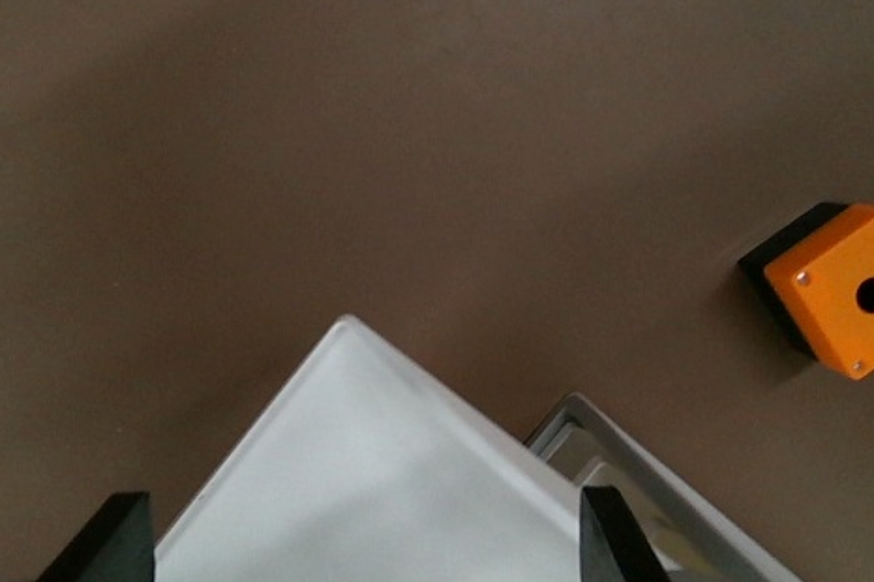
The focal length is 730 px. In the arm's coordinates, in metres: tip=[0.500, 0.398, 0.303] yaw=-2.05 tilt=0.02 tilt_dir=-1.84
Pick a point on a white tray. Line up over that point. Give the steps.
White tray: at (376, 537)
Spot straight below the gripper: (377, 384)
Offset right in the picture: about -0.001 m
Offset up in the picture: about -0.056 m
Picture right, in the arm's axes = (cos(yaw), sin(yaw)) = (cos(-2.05), sin(-2.05)) = (-0.461, -0.887)
Picture up, in the arm's axes = (-sin(yaw), cos(yaw)) = (0.887, -0.461)
Move = offset right * picture right + offset up * picture up = -0.001 * (-0.461, -0.887) + (-0.056) * (0.887, -0.461) = (-0.049, 0.027) m
New position = tip + move = (0.500, 0.398) + (-0.049, 0.027) = (0.451, 0.425) m
Distance to move = sqrt((-0.049)^2 + 0.027^2) = 0.056 m
Lined up to begin with (within 0.02 m)? 0.056 >= 0.02, so no
